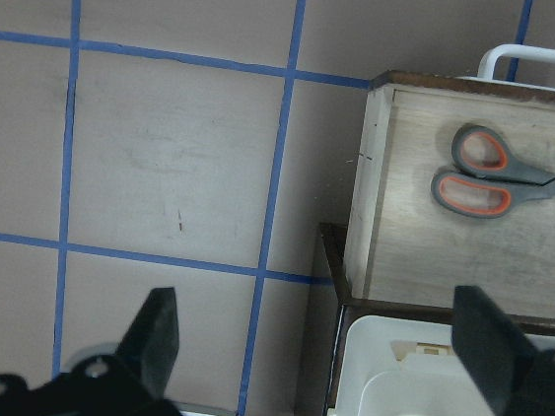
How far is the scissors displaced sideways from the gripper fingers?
My estimate is 16.7 cm to the right.

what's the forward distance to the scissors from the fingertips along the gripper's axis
Around 24.3 cm to go.

